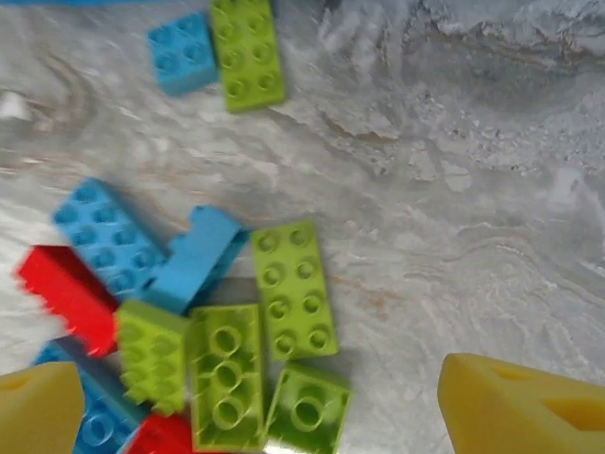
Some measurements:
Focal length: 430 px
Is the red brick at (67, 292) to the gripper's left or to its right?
left

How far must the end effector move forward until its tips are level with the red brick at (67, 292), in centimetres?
10.1

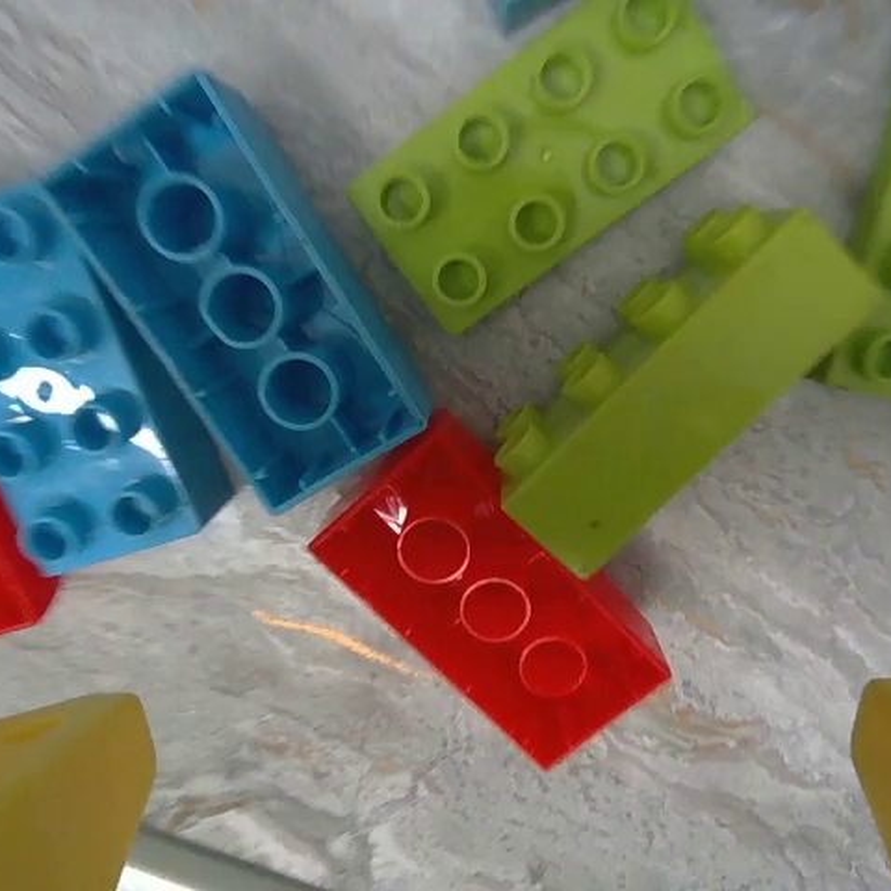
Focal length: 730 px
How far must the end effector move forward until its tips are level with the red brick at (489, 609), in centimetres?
3.6

